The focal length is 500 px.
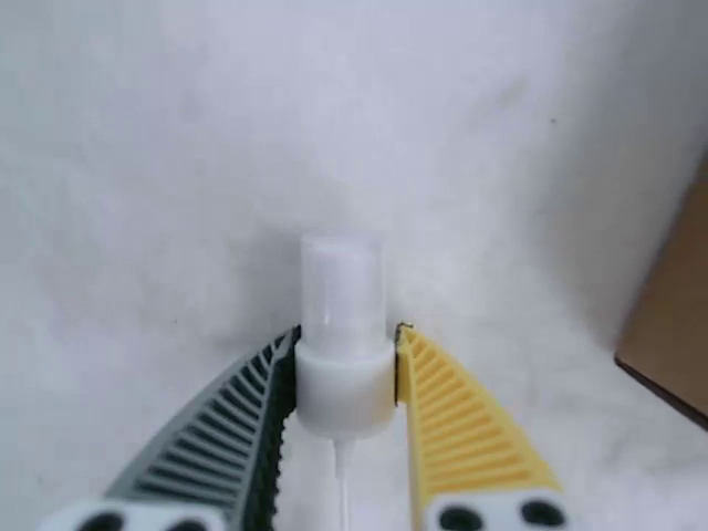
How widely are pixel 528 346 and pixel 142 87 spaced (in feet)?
0.377

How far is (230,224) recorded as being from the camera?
0.399ft

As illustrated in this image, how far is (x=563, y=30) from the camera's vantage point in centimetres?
11.5

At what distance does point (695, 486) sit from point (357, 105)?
148mm

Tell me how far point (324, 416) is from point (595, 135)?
3.61 inches

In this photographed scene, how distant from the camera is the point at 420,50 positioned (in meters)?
0.115

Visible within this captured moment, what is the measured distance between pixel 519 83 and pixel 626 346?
7.5 centimetres

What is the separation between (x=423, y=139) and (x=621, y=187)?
5.1 cm

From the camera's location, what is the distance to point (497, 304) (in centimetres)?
13.1

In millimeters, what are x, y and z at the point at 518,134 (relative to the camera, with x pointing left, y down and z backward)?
(-42, -30, -120)

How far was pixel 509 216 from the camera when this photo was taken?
12.6 centimetres

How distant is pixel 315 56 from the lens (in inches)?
4.48

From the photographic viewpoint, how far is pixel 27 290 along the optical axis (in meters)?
0.124

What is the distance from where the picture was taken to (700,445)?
0.476 ft

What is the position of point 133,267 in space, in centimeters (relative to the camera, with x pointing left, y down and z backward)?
(5.2, 0.2, -12.4)

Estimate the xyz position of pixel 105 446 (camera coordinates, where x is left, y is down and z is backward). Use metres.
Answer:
(0.064, 0.050, -0.136)

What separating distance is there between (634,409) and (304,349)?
97mm

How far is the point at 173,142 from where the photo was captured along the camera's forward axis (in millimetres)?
116
